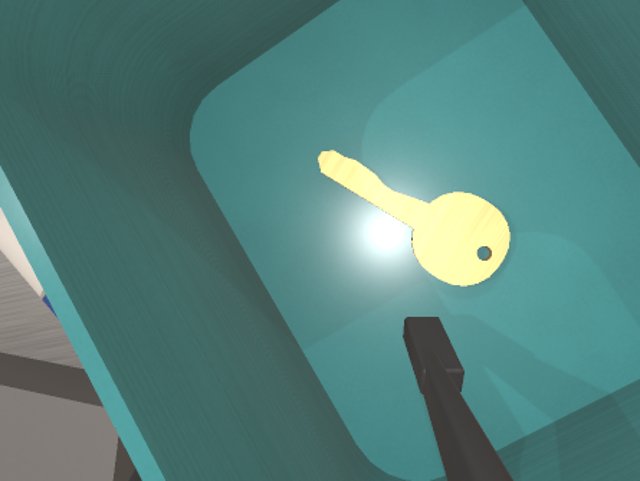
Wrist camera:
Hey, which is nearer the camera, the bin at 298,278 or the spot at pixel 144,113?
the spot at pixel 144,113
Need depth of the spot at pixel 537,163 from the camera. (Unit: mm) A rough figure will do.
115 millimetres
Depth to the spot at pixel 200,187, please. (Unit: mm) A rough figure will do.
122 millimetres
